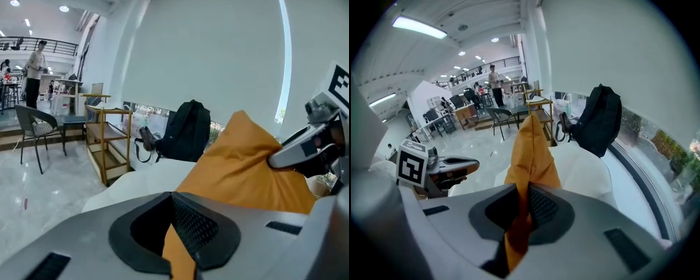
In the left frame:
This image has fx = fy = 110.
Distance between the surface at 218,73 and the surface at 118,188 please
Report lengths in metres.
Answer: About 1.030m.
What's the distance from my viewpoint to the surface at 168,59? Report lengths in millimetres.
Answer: 904mm from the camera.
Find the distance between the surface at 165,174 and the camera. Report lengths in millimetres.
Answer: 593mm from the camera.
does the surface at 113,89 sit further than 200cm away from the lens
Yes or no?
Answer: No
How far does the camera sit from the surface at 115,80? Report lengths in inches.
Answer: Close to 47.6in.
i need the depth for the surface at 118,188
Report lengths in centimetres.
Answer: Looks like 54.2cm.
